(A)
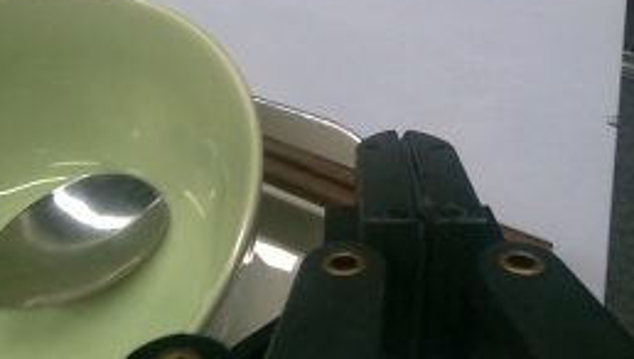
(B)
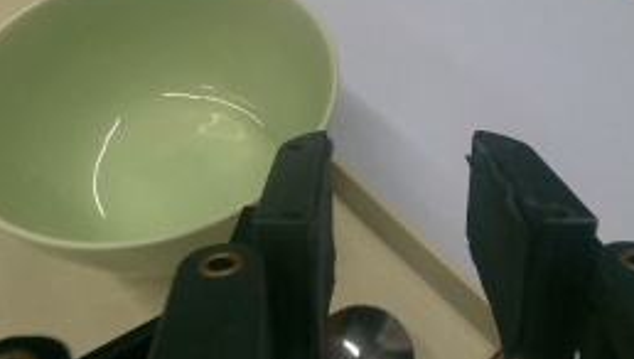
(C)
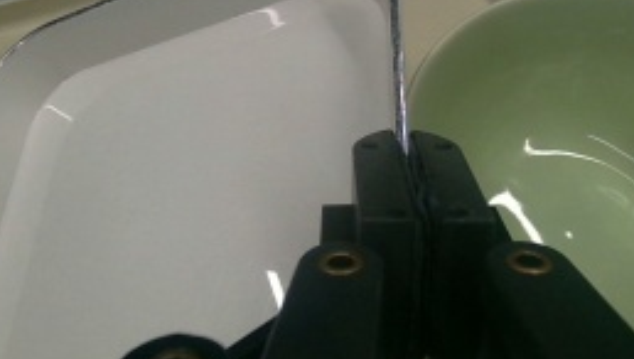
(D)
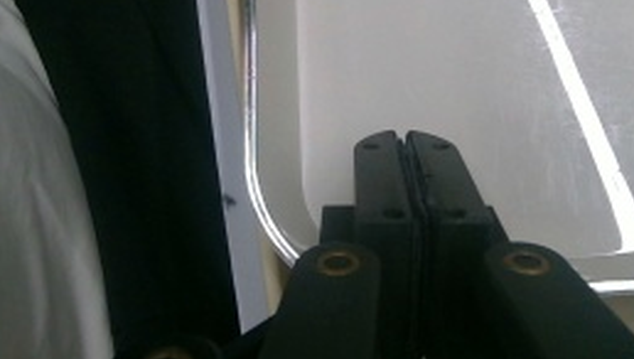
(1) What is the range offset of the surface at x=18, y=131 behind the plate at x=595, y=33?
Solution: 2.6 inches
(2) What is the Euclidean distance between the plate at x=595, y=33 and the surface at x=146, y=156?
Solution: 7.4 inches
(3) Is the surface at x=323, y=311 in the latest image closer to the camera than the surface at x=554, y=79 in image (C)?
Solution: yes
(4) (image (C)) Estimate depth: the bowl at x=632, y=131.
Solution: 7.4 inches
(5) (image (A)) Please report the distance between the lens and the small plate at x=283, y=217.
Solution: 6.9 inches
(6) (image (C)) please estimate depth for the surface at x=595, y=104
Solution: 7.3 inches
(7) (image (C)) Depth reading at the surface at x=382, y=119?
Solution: 6.5 inches
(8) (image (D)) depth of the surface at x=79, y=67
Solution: 10.1 inches
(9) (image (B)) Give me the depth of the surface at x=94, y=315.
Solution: 7.8 inches
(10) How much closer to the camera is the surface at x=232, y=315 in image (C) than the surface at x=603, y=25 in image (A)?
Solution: 2.6 inches
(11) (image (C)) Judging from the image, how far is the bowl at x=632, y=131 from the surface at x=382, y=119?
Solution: 3.9 inches
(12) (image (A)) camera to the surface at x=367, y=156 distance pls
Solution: 3.8 inches
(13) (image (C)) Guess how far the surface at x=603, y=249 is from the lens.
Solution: 7.1 inches
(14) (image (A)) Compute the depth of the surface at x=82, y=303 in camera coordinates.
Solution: 6.0 inches
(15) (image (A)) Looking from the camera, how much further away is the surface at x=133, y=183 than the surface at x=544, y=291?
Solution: 3.8 inches
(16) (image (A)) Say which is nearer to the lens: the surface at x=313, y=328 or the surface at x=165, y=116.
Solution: the surface at x=313, y=328
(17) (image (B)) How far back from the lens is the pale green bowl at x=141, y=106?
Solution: 9.3 inches
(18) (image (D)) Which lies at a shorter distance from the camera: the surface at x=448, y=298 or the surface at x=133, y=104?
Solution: the surface at x=448, y=298
